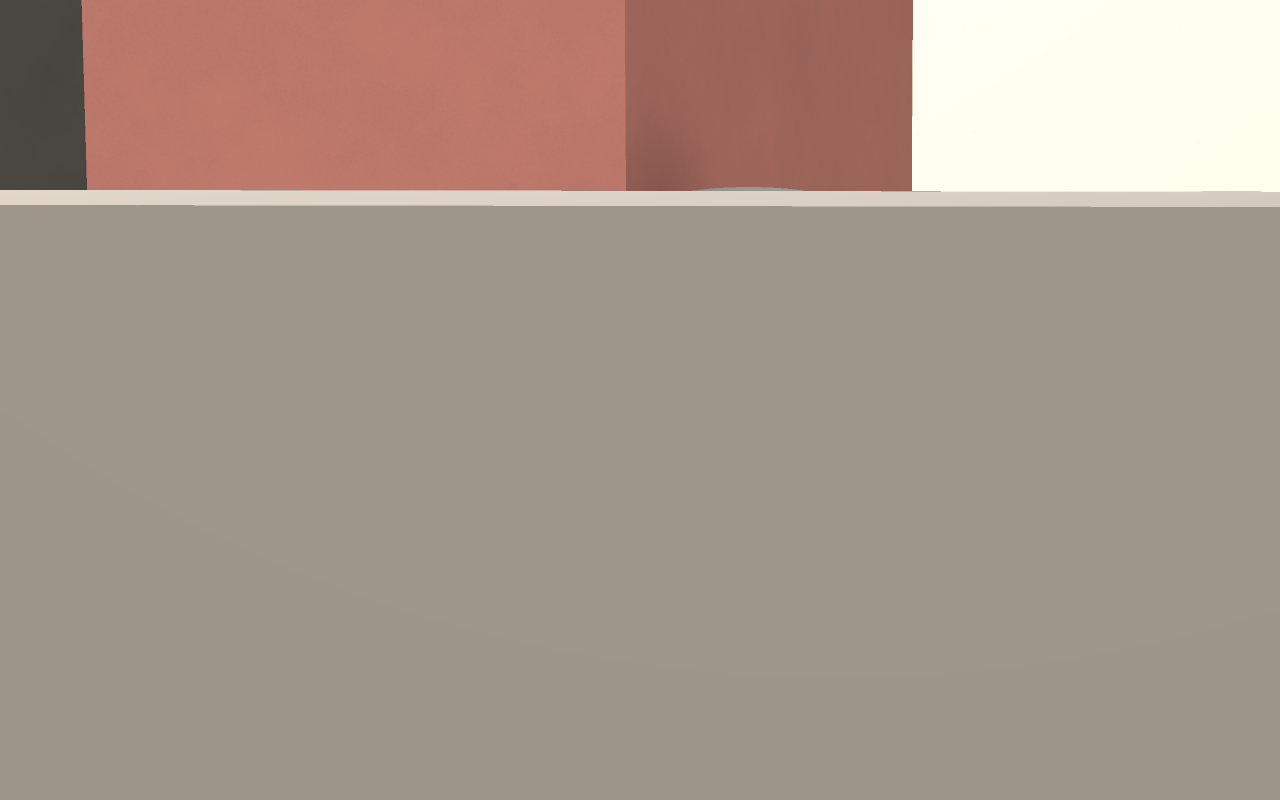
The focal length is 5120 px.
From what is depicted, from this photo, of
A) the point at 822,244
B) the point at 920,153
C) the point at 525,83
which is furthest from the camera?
the point at 920,153

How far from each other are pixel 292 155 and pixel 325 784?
0.533 meters

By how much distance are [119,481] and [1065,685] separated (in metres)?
0.231

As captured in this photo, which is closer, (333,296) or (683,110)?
(333,296)

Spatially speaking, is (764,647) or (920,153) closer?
(764,647)

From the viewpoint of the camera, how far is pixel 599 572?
122.0 cm

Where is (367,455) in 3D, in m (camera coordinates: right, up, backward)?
(-0.065, -0.013, -1.215)

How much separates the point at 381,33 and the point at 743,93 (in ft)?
0.480

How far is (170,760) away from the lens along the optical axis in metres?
1.234

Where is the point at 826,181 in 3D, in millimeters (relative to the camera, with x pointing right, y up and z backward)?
(69, 80, -1882)

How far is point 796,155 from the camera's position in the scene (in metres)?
1.849

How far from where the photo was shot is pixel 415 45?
171.0 centimetres

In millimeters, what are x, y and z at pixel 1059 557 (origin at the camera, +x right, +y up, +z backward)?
(100, -37, -1215)

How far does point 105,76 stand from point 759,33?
0.231 metres

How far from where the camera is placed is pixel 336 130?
5.668 feet

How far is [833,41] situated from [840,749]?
0.686 meters

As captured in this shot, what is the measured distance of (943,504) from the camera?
121.3cm

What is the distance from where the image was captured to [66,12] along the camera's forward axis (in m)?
4.577

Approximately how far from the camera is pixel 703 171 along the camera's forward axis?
1760mm

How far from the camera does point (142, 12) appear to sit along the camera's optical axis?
5.726 feet

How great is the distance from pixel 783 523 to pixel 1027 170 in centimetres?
398.5

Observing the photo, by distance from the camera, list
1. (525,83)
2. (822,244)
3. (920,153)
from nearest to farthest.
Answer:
(822,244) < (525,83) < (920,153)
